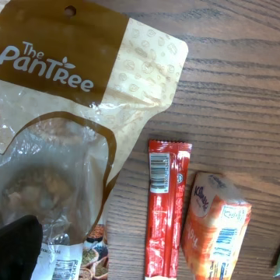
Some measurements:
Robot self-check: advance 15 cm in gripper direction; still short of the red stick seen at (169, 186)? Answer in JSON.

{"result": false}

